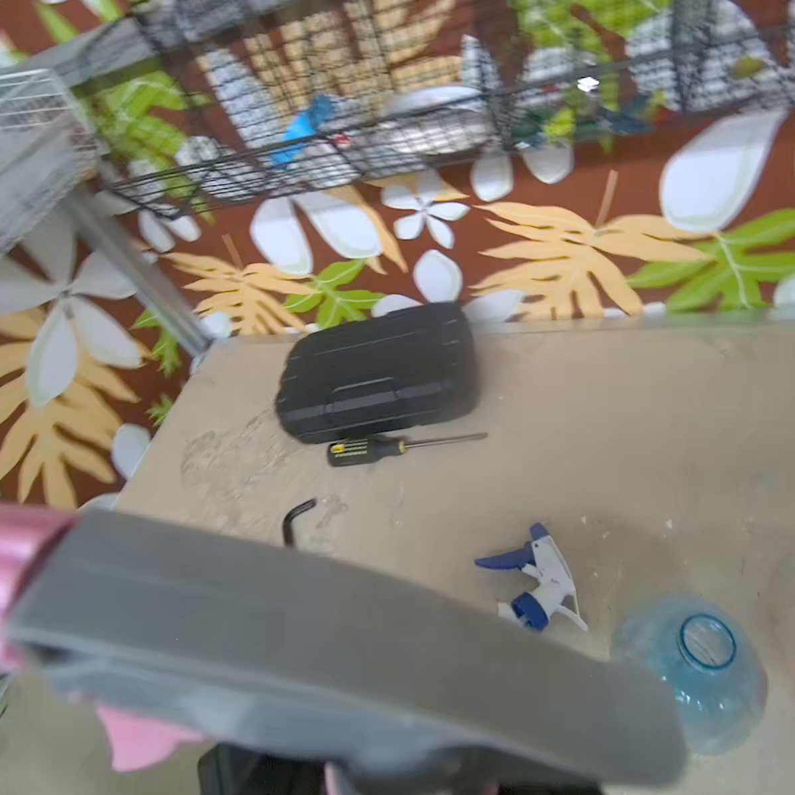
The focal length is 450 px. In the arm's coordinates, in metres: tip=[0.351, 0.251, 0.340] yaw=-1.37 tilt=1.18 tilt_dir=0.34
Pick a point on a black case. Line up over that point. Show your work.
Black case: at (382, 374)
Where the gripper would land: (557, 762)
Offset right in the picture: about -0.127 m
Offset up in the picture: about 0.332 m
Picture right, in the arm's axes = (cos(yaw), sin(yaw)) = (cos(-1.37), sin(-1.37)) = (0.199, -0.980)
Picture up, in the arm's axes = (-sin(yaw), cos(yaw)) = (0.980, 0.199)
Move = offset right * picture right + offset up * picture up = -0.127 * (0.199, -0.980) + 0.332 * (0.980, 0.199) = (0.300, 0.191) m
Target = tip + move = (0.351, 0.251) + (0.300, 0.191) = (0.651, 0.442) m
Distance to move = sqrt(0.300^2 + 0.191^2) = 0.356 m
Lined up before the move (within 0.02 m)? 0.356 >= 0.02, so no
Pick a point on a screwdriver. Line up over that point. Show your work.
Screwdriver: at (359, 449)
Where the gripper would land: (557, 762)
Offset right in the picture: about -0.172 m
Offset up in the picture: about 0.275 m
Picture right, in the arm's axes = (cos(yaw), sin(yaw)) = (cos(-1.37), sin(-1.37)) = (0.199, -0.980)
Picture up, in the arm's axes = (-sin(yaw), cos(yaw)) = (0.980, 0.199)
Move = offset right * picture right + offset up * picture up = -0.172 * (0.199, -0.980) + 0.275 * (0.980, 0.199) = (0.235, 0.223) m
Target = tip + move = (0.351, 0.251) + (0.235, 0.223) = (0.586, 0.474) m
Distance to move = sqrt(0.235^2 + 0.223^2) = 0.324 m
Lined up before the move (within 0.02 m)? 0.324 >= 0.02, so no
